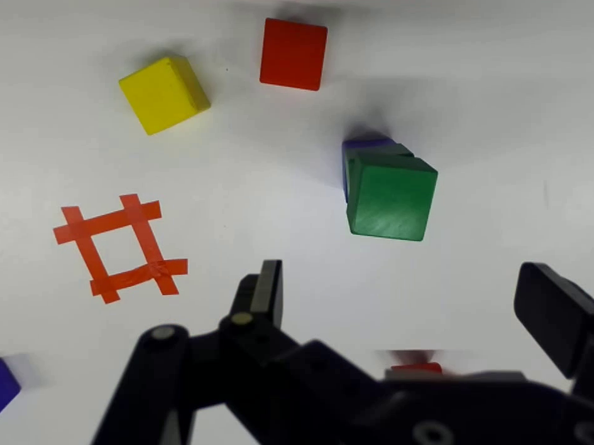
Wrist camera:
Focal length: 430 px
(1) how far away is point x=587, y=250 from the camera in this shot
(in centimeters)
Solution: 44.3
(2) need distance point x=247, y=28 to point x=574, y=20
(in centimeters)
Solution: 29.2
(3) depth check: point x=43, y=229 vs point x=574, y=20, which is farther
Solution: point x=43, y=229
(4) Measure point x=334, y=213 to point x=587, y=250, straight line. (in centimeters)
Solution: 27.1
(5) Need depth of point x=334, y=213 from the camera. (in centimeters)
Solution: 44.1
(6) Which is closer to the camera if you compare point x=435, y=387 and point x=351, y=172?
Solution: point x=435, y=387
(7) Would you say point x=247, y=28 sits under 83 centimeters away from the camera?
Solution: Yes
